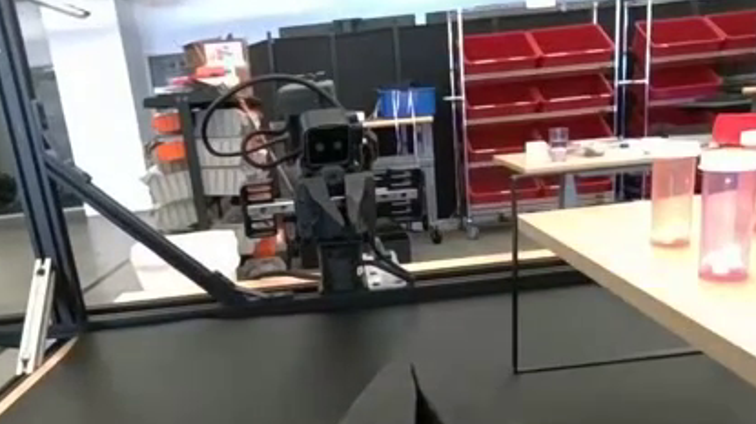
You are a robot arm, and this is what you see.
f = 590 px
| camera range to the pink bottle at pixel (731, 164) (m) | 0.278 |
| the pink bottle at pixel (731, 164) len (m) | 0.064 |
